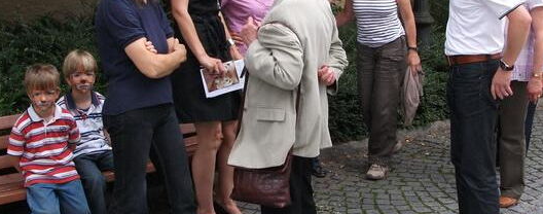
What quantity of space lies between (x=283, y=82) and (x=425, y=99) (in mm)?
3605

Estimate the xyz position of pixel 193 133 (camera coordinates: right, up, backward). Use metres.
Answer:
(-0.48, -0.16, -4.82)

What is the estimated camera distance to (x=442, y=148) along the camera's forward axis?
6.12 m

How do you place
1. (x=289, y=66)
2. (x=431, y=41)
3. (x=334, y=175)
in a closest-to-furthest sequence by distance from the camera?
(x=289, y=66) → (x=334, y=175) → (x=431, y=41)

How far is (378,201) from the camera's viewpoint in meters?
4.95

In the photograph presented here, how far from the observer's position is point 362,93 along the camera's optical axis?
5.39m

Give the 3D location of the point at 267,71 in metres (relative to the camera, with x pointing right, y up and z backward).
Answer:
(-0.01, 0.14, -3.14)

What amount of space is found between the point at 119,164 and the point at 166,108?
319 mm

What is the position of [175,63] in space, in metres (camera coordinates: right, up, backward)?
(-0.42, 0.19, -3.44)

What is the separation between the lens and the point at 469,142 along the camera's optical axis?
3835 millimetres

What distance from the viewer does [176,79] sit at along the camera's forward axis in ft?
13.4

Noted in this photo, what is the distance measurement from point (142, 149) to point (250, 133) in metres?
0.50

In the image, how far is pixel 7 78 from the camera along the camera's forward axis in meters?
4.90

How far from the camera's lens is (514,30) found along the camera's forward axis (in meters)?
3.63

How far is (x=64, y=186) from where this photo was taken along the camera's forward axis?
3.89m

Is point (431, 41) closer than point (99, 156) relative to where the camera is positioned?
No

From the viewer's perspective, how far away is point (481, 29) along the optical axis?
3.73m

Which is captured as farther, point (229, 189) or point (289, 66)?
point (229, 189)

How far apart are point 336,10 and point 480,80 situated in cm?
429

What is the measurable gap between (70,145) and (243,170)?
3.76ft

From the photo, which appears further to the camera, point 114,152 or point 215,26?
point 215,26

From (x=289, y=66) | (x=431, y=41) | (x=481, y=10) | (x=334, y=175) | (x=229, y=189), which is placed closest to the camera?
(x=289, y=66)

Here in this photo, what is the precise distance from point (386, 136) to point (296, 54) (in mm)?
2337
